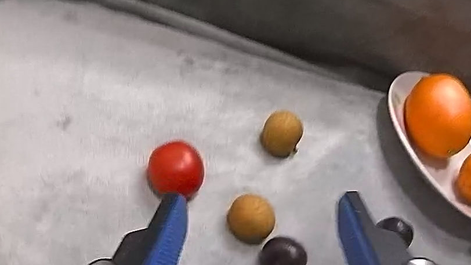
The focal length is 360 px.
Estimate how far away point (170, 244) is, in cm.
9.6
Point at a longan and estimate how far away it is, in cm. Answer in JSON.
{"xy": [250, 217], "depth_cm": 18.7}
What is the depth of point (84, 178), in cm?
18.1
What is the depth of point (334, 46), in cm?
32.3
